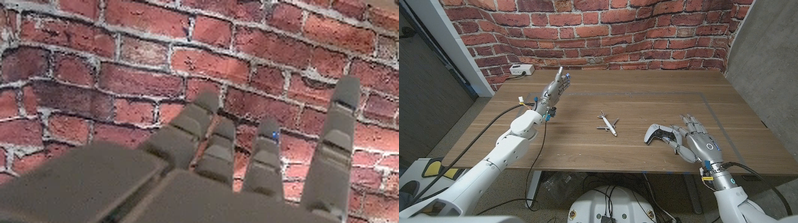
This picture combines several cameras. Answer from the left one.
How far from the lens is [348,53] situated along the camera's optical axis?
0.73 metres

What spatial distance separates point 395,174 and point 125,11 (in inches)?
30.03

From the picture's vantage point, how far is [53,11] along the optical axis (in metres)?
0.80

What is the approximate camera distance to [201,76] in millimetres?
826

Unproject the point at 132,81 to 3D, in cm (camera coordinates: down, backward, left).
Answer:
(-6.2, -83.1, 13.8)

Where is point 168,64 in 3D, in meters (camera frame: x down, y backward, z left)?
(-0.098, -0.818, 0.060)

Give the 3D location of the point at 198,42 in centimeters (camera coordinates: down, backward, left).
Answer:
(-14.6, -79.8, -0.6)

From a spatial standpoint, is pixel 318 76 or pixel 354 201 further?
pixel 354 201

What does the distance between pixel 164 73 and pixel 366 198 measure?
0.60 metres

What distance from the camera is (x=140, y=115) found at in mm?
855

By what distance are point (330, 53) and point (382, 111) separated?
0.604 ft

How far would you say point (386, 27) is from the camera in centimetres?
71.6

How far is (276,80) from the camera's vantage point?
0.77 metres

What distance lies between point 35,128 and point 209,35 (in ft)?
1.28

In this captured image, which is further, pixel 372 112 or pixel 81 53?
pixel 81 53

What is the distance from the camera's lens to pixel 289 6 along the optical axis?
0.75m

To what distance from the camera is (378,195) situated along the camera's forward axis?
2.670 feet

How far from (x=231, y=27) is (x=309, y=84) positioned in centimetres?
21.8

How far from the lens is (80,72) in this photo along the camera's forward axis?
0.83m

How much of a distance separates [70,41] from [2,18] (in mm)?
135
